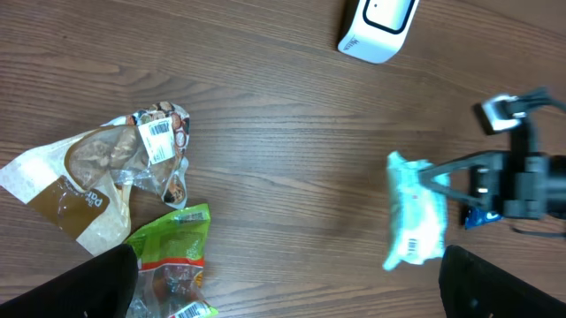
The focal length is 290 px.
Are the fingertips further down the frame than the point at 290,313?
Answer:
Nope.
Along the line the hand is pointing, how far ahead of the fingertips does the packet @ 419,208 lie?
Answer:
About 192 mm, forward only.
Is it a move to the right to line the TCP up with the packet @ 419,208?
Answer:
yep
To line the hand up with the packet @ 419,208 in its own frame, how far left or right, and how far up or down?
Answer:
Move the gripper 151 mm right and 117 mm down.
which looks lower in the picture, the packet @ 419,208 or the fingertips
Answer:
The fingertips are lower in the picture.
